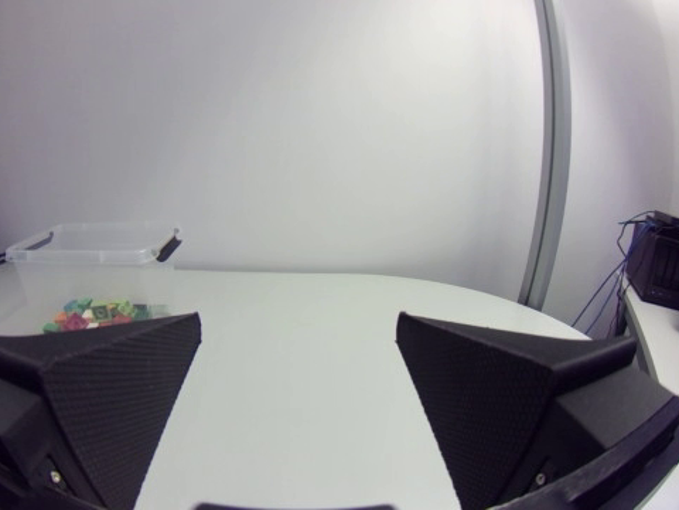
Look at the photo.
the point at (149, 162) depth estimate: 678 millimeters.
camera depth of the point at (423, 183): 786 millimeters.
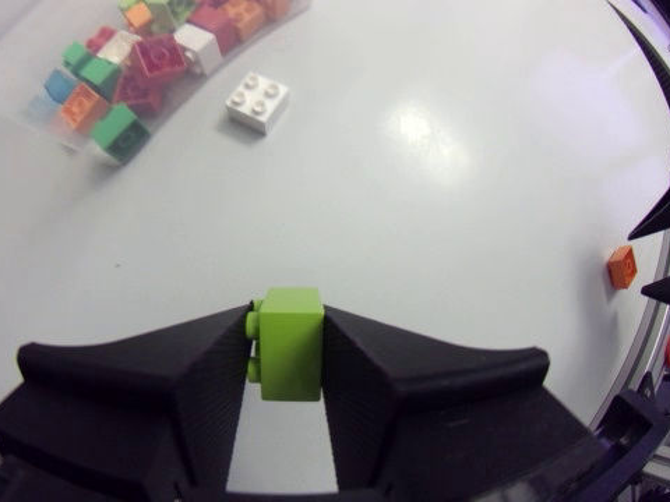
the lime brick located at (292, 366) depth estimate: 93 millimeters.
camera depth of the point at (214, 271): 186 millimeters.
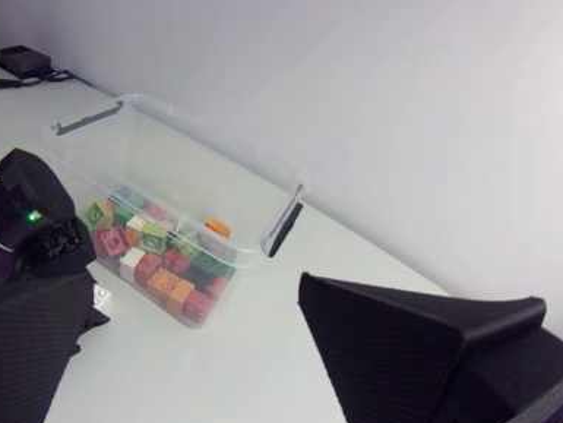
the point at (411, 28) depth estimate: 469 millimeters.
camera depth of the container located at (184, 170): 451 millimeters.
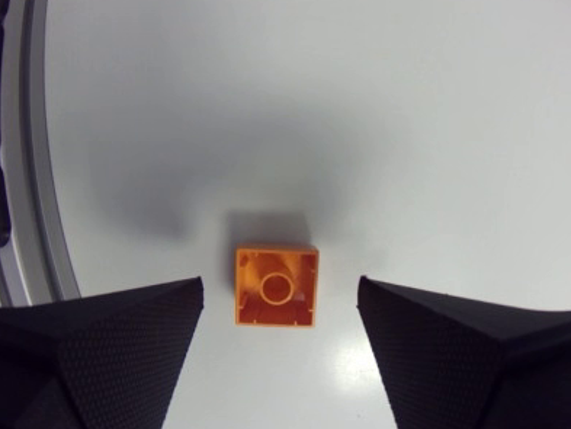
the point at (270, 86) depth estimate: 144 millimeters.
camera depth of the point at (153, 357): 77 millimeters.
